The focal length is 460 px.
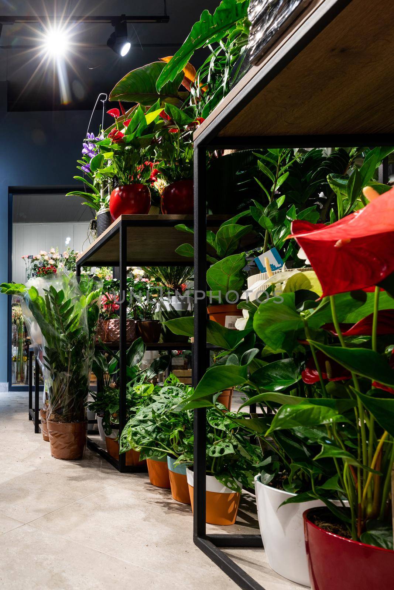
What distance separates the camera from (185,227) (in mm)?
1506

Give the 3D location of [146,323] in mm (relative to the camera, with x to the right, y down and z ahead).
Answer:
(-254, 144, 2295)

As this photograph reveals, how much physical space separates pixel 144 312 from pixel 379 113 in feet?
6.02

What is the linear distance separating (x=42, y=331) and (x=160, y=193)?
791 millimetres

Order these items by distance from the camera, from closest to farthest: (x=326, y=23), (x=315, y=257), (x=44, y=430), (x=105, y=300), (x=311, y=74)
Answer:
1. (x=315, y=257)
2. (x=326, y=23)
3. (x=311, y=74)
4. (x=44, y=430)
5. (x=105, y=300)

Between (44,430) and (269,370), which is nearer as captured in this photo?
(269,370)

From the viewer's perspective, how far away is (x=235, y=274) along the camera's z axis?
3.92 ft

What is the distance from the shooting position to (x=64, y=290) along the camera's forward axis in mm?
2092

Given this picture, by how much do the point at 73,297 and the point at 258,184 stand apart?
0.96 m

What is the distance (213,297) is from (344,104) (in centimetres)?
66

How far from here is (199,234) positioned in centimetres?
120

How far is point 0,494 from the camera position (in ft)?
5.20

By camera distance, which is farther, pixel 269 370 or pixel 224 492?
pixel 224 492

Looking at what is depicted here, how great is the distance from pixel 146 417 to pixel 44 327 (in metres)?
0.74

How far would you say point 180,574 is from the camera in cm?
102

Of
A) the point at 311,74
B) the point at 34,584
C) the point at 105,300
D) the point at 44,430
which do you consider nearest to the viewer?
the point at 311,74

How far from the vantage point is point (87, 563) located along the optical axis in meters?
1.08

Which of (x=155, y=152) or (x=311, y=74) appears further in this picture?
(x=155, y=152)

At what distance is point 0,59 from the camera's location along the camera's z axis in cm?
504

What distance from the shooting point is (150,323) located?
2303 mm

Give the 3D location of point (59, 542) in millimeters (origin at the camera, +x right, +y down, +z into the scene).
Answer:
(-358, 644, 1195)

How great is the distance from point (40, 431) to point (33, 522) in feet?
4.91

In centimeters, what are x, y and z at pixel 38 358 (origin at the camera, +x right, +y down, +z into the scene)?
(-75, 30, 219)
